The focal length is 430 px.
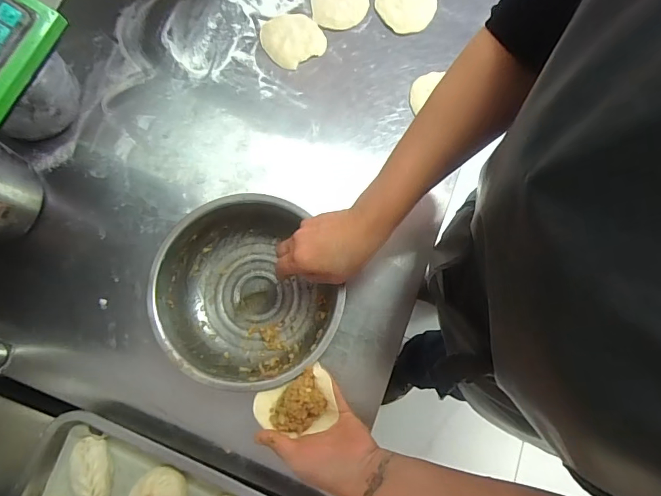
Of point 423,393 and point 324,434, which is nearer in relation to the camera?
point 324,434

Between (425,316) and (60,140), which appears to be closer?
(60,140)

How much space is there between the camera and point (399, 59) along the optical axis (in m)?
0.681

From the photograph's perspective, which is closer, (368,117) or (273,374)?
(273,374)

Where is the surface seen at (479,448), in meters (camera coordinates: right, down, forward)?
(0.418, 0.564, 1.210)

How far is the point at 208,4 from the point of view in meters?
0.703

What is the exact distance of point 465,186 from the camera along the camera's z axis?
23.99 inches

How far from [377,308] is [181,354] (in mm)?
261

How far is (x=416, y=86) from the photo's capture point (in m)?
0.670

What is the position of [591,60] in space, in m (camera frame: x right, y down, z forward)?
(0.137, -0.098, 0.225)

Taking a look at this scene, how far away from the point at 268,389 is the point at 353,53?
52.1 centimetres

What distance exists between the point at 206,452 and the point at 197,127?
0.466m

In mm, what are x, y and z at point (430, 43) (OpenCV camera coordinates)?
(159, -326, 685)

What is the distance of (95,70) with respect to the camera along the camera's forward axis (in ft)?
2.245

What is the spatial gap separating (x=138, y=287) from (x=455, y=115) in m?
0.474

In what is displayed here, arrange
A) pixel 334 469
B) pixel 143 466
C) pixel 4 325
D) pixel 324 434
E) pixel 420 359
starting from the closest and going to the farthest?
pixel 334 469
pixel 324 434
pixel 143 466
pixel 4 325
pixel 420 359

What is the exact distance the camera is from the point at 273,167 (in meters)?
0.644

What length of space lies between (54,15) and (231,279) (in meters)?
0.354

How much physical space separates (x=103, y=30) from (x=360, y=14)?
0.419 m

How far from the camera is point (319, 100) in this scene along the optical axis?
66.5cm

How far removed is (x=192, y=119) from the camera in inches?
26.02

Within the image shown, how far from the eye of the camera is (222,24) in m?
0.698

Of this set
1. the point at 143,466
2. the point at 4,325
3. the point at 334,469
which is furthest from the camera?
the point at 4,325
